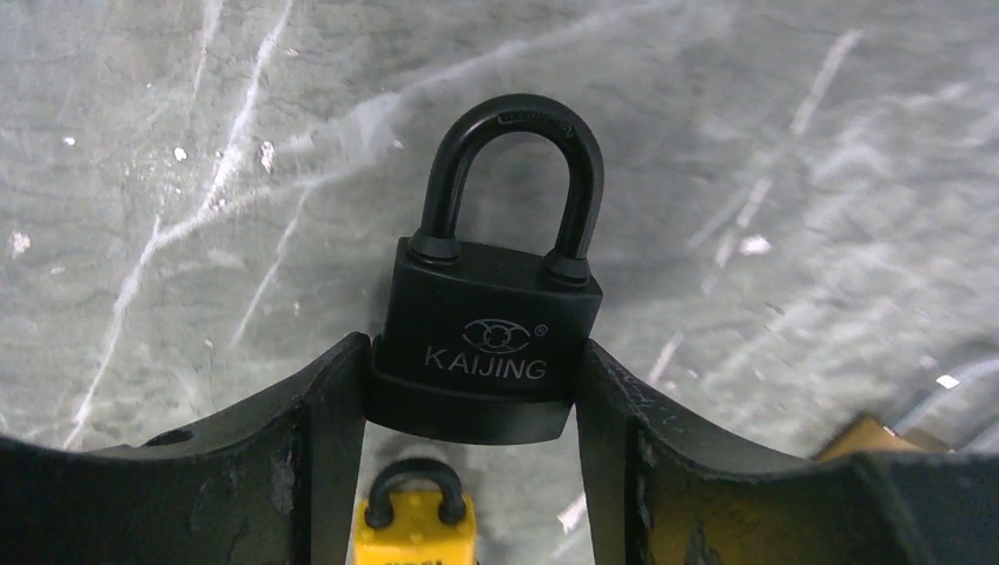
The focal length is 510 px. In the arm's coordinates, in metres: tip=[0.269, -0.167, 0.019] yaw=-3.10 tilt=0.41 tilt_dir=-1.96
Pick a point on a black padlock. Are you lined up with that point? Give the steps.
Black padlock: pixel (494, 306)
Spot straight below the gripper: (477, 345)
Offset right in the picture ~ 0.002 m
Offset up in the picture ~ 0.025 m
Picture right, in the arm's axes = (cos(yaw), sin(yaw)) = (cos(-3.10), sin(-3.10)) = (-0.999, -0.042)
Picture up, in the arm's axes = (-sin(yaw), cos(yaw)) = (0.042, -0.999)
Move = offset right * picture right + offset up * picture up = 0.002 * (-0.999, -0.042) + 0.025 * (0.042, -0.999) = (-0.001, -0.025) m
Target = tip + move = (0.269, -0.167) + (-0.001, -0.025) = (0.268, -0.192) m
Length of the move = sqrt((-0.001)**2 + (-0.025)**2) = 0.025 m
Lined up (within 0.02 m)? 0.025 >= 0.02, so no
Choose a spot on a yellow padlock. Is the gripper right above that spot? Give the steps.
Yellow padlock: pixel (414, 524)
Spot straight below the gripper: (477, 345)
Offset right in the picture ~ -0.023 m
Offset up in the picture ~ -0.079 m
Picture right, in the arm's axes = (cos(yaw), sin(yaw)) = (cos(-3.10), sin(-3.10)) = (-0.999, -0.042)
Picture up, in the arm's axes = (-sin(yaw), cos(yaw)) = (0.042, -0.999)
Move = offset right * picture right + offset up * picture up = -0.023 * (-0.999, -0.042) + (-0.079) * (0.042, -0.999) = (0.020, 0.080) m
Target = tip + move = (0.269, -0.167) + (0.020, 0.080) = (0.289, -0.087) m
Length of the move = sqrt(0.020**2 + 0.080**2) = 0.082 m
Lined up (within 0.02 m)? 0.082 >= 0.02, so no
